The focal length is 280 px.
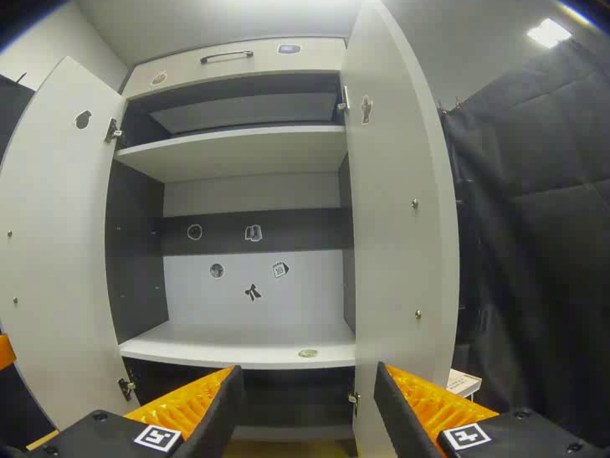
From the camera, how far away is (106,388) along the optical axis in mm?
280

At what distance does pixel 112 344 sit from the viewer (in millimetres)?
352

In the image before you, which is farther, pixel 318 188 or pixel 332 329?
pixel 318 188

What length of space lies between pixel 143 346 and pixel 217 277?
12.06 inches

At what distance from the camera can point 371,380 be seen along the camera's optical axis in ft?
0.90

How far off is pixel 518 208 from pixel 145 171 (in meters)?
1.12

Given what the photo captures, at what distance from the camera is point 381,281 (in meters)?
0.27

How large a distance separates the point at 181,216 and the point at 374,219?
58.4 cm

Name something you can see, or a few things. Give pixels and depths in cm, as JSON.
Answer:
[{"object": "shoe cabinet", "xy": [241, 351], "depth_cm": 41.9}]

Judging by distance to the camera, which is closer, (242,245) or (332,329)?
(332,329)

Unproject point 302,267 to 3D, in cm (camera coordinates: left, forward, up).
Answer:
(0.7, 68.7, -11.4)

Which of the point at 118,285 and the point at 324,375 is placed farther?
the point at 324,375

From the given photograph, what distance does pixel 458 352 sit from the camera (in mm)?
862

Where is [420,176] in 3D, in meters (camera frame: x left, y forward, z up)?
(-0.082, 0.174, 0.045)

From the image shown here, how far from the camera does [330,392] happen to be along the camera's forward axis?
52.2 cm

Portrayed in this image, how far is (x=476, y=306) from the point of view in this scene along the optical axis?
2.941ft

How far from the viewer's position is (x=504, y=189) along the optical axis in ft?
2.44

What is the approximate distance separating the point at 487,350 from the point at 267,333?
0.91 meters
